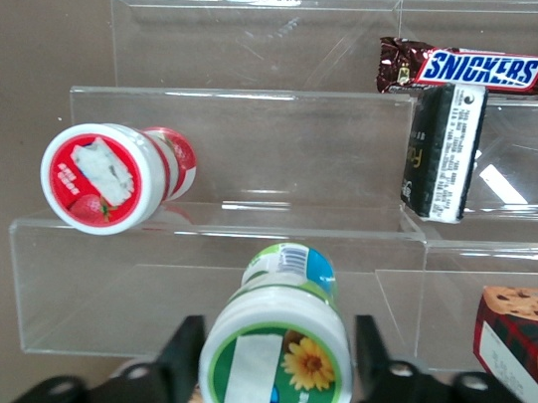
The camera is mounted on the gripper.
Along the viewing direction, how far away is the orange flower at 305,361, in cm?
12.9
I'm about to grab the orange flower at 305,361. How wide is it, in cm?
1.4
